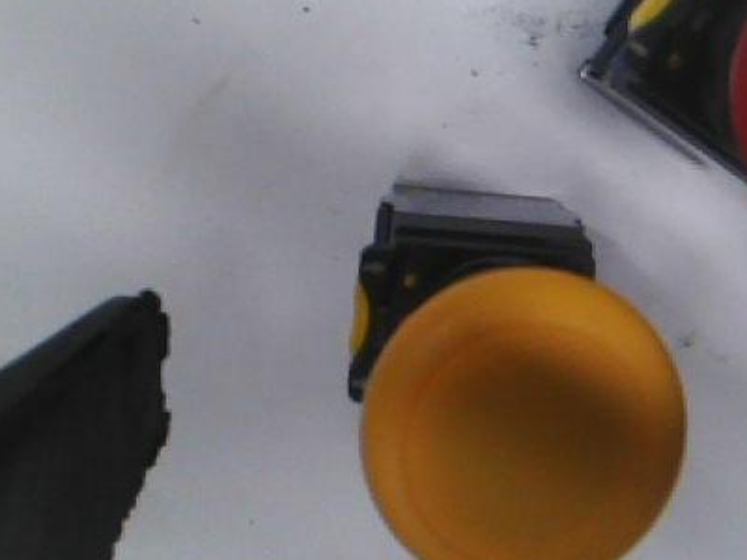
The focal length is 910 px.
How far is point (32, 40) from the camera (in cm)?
16.6
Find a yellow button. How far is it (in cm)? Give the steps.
Position in the image: (527, 407)
Endpoints: (363, 429), (684, 429)
Apparent span = 684 - 363 = 321 px
True span ≈ 3.7 cm
Depth = focal length × true span / apparent span = 910 × 3.7 / 321 = 10.5 cm
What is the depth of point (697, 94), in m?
0.140
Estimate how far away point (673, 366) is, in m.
0.108
